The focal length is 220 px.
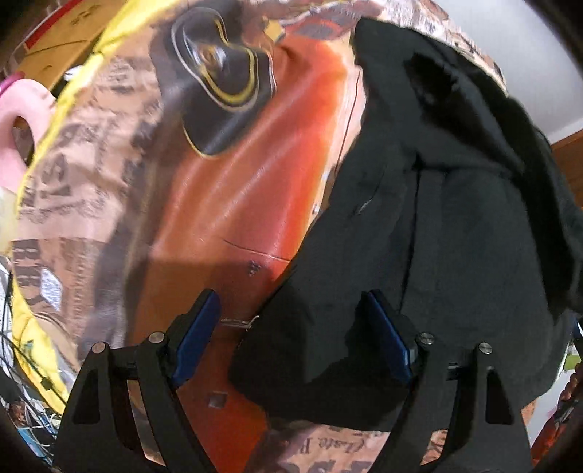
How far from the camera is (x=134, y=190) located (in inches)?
4.21

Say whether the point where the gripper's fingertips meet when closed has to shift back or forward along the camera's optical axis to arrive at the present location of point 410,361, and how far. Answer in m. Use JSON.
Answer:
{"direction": "back", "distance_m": 0.072}

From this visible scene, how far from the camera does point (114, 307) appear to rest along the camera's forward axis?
9.5 centimetres

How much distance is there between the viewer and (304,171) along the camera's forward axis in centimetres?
13.6

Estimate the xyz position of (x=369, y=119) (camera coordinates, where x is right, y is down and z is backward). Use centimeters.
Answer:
(6.0, -8.9, -14.9)

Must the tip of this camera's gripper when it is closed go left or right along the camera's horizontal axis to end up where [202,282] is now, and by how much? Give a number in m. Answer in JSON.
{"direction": "left", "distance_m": 0.050}

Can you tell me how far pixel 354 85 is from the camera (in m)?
0.155

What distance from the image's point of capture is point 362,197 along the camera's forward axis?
0.129 metres

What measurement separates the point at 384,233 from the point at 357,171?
0.043 metres

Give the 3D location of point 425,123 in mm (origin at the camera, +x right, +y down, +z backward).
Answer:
(107, -89, -140)

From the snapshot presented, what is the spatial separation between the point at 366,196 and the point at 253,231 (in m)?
0.071

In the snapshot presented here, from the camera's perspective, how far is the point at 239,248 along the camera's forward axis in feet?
0.407

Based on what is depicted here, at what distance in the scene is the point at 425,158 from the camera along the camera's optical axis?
13.1cm

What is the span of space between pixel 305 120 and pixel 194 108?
75mm

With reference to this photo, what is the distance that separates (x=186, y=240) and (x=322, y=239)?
0.256 feet

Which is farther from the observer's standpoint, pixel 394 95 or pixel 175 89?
pixel 394 95

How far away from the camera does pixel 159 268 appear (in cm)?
11.3

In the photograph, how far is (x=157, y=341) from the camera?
64mm

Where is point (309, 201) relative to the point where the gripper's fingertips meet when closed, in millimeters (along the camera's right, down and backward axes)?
(11, -55, -3)

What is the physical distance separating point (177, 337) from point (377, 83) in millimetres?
222

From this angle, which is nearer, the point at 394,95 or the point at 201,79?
the point at 201,79

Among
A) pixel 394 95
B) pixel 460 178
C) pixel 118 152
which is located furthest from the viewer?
pixel 394 95

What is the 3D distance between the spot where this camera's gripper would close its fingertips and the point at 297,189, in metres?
0.063

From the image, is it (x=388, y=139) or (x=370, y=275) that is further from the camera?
(x=388, y=139)

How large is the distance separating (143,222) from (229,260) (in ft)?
0.191

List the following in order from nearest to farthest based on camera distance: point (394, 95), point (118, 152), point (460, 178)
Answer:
point (118, 152) < point (460, 178) < point (394, 95)

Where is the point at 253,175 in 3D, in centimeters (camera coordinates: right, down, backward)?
(-2.4, -3.6, -13.2)
